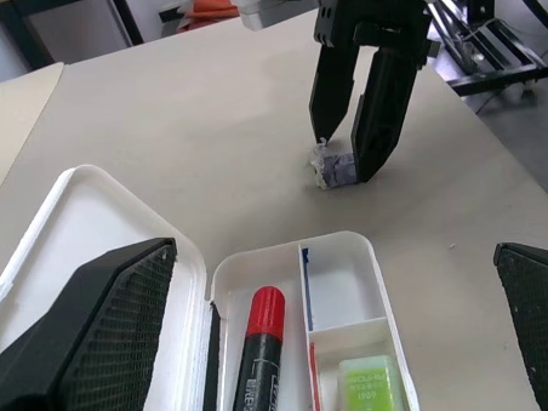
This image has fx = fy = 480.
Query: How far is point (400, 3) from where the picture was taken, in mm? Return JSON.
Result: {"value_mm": 242}
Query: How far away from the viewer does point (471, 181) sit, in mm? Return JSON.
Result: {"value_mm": 282}
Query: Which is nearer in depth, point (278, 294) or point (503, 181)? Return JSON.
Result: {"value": "point (278, 294)"}
